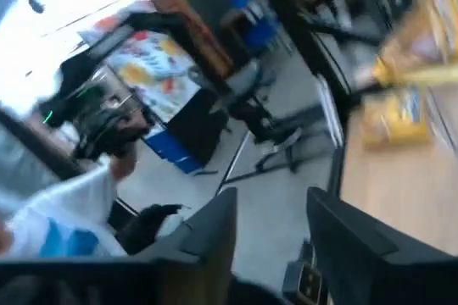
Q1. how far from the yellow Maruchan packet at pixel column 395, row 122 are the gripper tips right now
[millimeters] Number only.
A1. 443

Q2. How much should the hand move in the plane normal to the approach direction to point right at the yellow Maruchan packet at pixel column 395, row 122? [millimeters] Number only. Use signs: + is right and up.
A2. [243, -62]

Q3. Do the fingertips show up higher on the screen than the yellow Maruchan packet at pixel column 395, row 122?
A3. no

